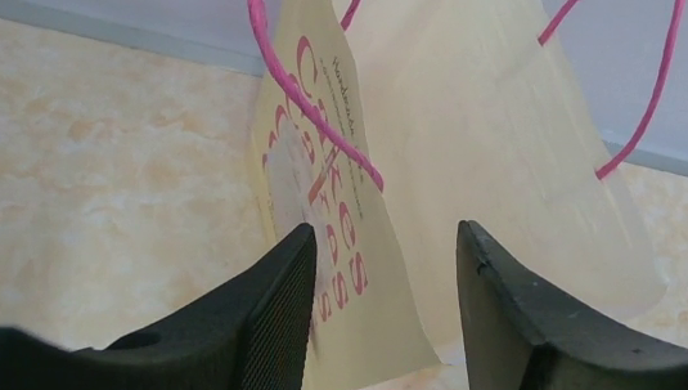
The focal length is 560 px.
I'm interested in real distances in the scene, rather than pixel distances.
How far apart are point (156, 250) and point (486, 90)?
0.281 m

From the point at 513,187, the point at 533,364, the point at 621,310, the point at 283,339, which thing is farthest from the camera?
the point at 513,187

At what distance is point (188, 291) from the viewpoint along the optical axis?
1.438 feet

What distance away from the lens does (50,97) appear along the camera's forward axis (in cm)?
46.7

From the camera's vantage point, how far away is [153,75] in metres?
0.501

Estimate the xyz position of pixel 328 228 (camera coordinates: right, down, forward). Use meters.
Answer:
(-0.007, 0.016, 0.273)

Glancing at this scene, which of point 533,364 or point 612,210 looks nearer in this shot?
point 533,364

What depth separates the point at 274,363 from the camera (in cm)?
9.4

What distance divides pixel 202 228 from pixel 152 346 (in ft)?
1.301

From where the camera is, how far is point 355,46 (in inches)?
14.71

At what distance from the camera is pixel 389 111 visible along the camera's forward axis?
1.385 ft

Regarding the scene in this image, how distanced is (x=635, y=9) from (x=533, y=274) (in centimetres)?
44.7

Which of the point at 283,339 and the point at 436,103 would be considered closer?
the point at 283,339

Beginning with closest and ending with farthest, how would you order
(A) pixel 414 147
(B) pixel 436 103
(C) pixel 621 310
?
1. (C) pixel 621 310
2. (B) pixel 436 103
3. (A) pixel 414 147

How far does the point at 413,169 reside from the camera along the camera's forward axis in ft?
1.317

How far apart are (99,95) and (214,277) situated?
184 millimetres

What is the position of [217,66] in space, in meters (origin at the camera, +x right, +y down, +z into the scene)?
(-0.117, -0.121, 0.524)

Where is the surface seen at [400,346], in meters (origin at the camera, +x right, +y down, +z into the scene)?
(0.022, 0.057, 0.211)

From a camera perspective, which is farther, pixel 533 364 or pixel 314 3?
pixel 314 3

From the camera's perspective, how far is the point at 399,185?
421 millimetres

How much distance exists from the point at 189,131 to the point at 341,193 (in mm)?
278

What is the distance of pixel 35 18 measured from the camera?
1.614 ft

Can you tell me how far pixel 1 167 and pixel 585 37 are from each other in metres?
0.498
